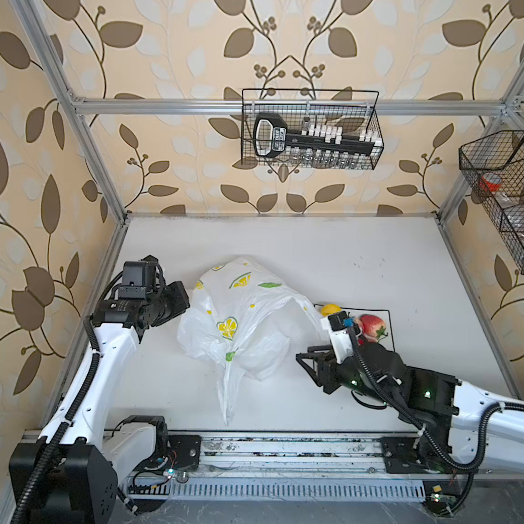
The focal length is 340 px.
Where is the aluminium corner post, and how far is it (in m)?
(456, 195), 1.171 m
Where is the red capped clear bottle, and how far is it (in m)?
(490, 182), 0.895 m
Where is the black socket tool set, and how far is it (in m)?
(272, 139), 0.864 m
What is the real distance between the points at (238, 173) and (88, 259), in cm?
53.6
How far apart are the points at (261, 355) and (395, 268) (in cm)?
51.6
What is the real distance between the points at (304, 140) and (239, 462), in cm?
77.0
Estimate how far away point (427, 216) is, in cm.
123.3
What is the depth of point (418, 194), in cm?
119.4
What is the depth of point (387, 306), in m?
0.991
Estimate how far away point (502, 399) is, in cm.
50.2
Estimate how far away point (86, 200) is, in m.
1.065
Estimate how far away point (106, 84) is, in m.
0.915
